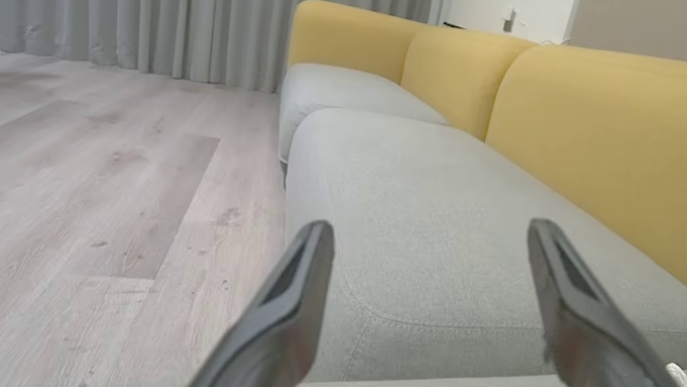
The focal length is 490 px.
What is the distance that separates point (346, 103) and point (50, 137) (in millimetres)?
1054

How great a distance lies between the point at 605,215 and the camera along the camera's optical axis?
932mm

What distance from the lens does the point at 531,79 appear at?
1336mm

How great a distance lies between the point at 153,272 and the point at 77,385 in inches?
13.98

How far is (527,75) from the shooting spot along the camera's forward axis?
136.6 centimetres

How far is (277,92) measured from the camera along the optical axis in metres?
3.455

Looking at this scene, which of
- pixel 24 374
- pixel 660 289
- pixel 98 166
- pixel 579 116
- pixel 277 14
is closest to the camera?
pixel 660 289

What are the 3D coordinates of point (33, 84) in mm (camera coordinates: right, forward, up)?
(-1441, 2559, 513)

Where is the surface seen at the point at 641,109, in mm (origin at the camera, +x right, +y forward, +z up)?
(578, 883, 165)

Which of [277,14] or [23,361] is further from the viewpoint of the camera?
[277,14]

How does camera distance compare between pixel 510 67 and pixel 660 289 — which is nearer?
pixel 660 289

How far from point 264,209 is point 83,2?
7.992 feet

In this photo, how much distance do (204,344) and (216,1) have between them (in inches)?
110.77

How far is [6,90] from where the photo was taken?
2.364 meters

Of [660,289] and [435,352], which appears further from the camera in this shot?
[660,289]

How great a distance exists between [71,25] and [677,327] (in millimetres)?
3554

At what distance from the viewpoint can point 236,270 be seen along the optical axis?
1201 millimetres

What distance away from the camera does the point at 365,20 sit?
2.594 meters

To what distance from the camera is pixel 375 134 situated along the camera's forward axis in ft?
3.813

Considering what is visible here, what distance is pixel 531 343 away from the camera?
0.521m

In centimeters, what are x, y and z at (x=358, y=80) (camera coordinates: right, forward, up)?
(7.3, 222.4, 50.2)

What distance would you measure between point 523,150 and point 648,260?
623 millimetres

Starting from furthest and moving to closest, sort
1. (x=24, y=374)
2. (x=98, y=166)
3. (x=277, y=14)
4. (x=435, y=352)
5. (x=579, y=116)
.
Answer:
(x=277, y=14) → (x=98, y=166) → (x=579, y=116) → (x=24, y=374) → (x=435, y=352)
